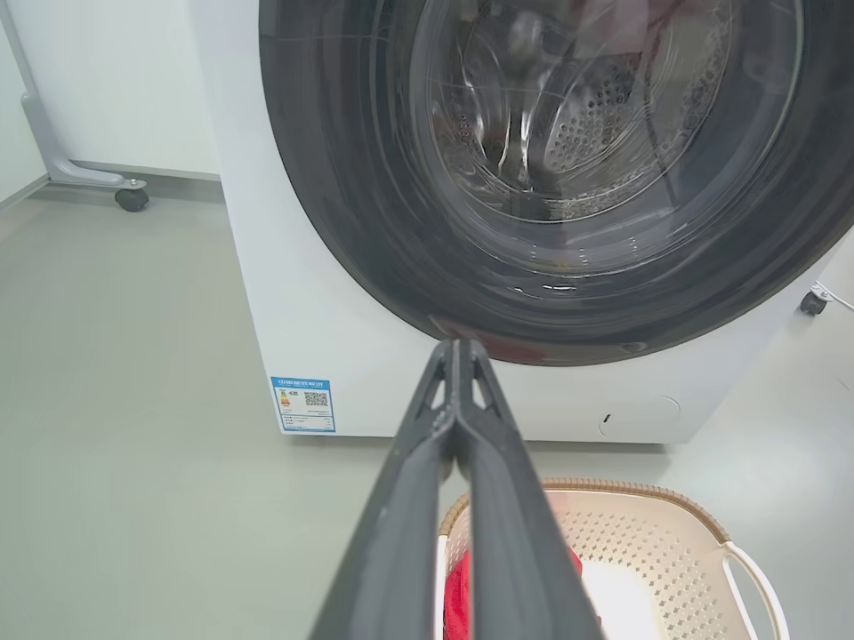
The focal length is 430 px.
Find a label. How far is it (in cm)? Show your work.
Position in the image: (302, 396)
Opposite edges: (276, 404), (332, 405)
Size in the image = √((332 - 276)² + (405 - 404)²) = 56 px
Real size ≈ 7.1 cm
Depth = focal length · real size / size in the image = 430 · 7.1 / 56 = 54.5 cm
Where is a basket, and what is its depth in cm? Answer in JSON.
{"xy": [654, 549], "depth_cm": 49.2}
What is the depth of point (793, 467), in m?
0.774
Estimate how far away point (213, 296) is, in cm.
83.0
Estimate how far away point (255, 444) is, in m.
0.608
